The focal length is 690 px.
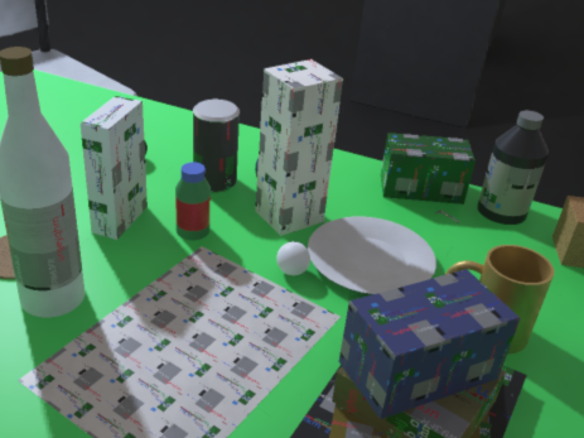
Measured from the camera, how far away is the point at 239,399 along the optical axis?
692 mm

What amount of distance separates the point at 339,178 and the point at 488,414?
0.482 meters

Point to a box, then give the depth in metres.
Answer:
(297, 144), 0.856 metres

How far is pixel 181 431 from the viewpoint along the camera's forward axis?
65.3 cm

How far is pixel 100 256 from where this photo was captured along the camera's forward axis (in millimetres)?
858

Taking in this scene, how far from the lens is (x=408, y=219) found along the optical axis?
987 millimetres

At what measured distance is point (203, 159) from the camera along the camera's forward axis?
0.971 metres

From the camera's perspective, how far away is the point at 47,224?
2.271ft

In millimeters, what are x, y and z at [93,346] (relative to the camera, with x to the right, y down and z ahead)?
(-216, 139, 731)

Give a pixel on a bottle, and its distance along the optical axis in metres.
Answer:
(513, 172), 0.950 metres

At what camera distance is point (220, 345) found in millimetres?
751

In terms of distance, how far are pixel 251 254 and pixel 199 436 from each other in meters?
0.290

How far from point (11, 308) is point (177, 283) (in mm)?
195

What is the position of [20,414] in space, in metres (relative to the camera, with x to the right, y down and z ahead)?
(-0.265, 0.192, 0.649)

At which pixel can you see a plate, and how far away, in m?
(371, 254), 0.905 m

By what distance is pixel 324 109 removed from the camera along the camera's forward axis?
0.851 meters
